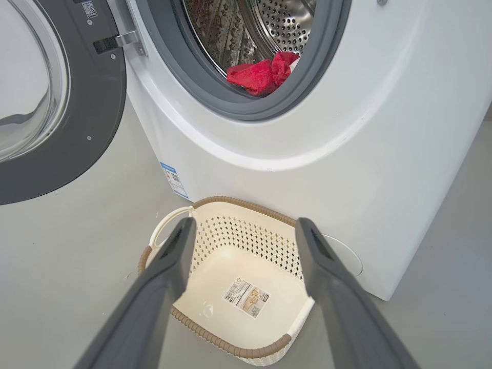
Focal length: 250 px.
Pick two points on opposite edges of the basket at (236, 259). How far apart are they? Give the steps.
Real size ≈ 23.4 cm
Opposite edges: (199, 335), (263, 207)
Size in pixels = √((263 − 199)² + (335 − 207)²) = 143 px
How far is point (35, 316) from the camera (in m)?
0.547
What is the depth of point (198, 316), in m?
0.480
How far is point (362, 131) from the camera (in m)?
0.258
